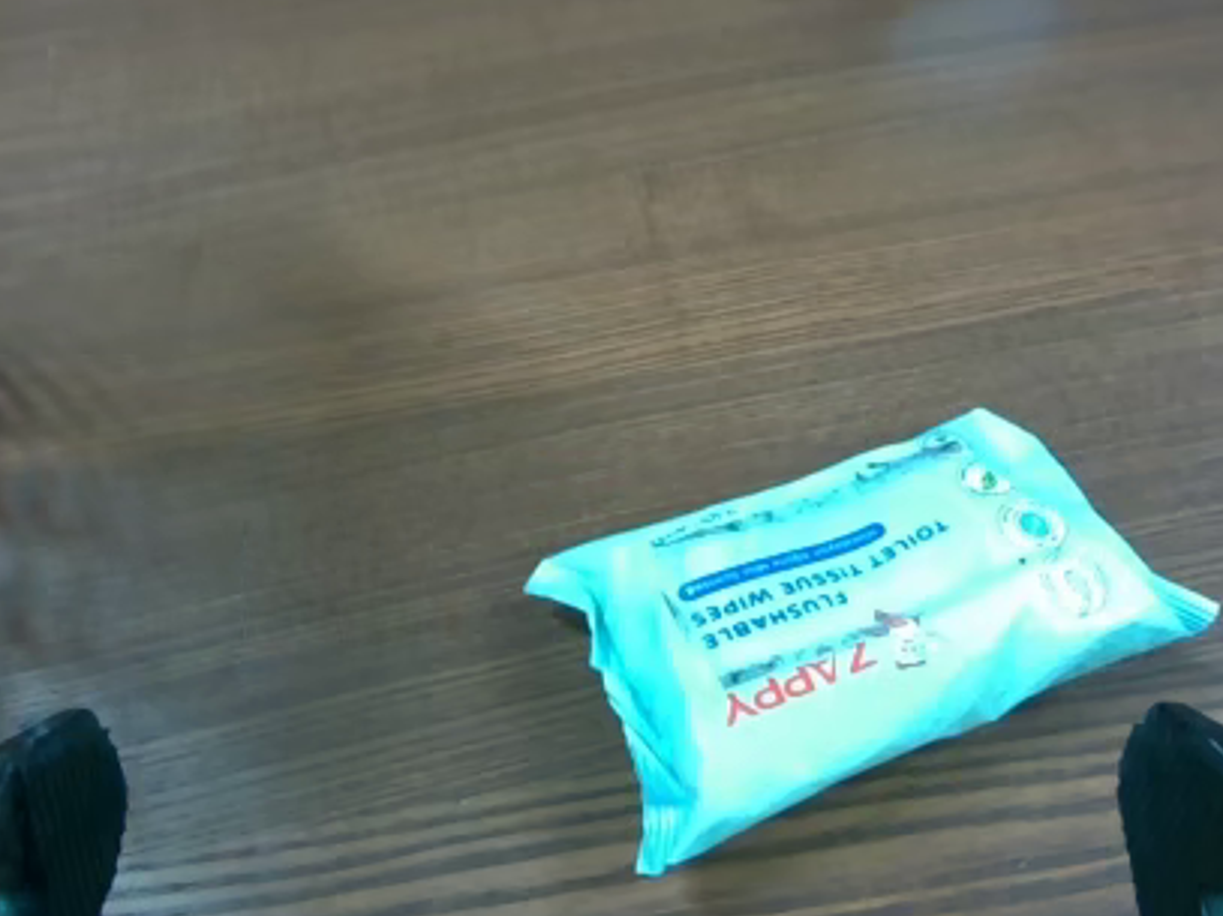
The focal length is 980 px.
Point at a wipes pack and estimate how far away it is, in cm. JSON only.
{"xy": [842, 614], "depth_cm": 20.6}
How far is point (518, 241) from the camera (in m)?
0.35
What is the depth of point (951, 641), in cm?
20.1
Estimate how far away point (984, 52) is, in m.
0.41
